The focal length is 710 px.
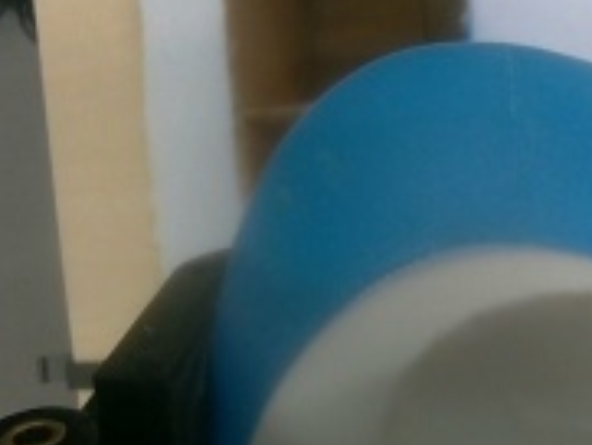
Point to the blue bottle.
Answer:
(482, 220)

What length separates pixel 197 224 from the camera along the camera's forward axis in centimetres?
49.7

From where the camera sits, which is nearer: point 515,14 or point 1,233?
point 515,14

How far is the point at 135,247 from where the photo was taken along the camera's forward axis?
1.702 ft

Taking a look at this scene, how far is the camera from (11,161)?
4.196 ft

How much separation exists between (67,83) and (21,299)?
84.6 centimetres

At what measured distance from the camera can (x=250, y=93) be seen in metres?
0.319

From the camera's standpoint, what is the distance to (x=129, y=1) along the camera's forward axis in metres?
0.513

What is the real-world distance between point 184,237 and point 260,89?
0.192 meters

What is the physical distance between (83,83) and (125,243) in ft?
0.386

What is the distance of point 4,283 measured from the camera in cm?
129.1

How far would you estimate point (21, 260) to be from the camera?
4.202 feet

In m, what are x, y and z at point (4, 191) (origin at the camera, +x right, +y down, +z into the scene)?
(-0.496, -0.052, 1.285)

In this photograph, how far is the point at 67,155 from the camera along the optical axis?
53.3cm

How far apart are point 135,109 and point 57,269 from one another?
816 mm

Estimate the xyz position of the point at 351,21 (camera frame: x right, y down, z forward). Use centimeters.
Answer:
(3.6, -12.6, 44.9)

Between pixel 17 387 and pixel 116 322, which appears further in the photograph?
pixel 17 387
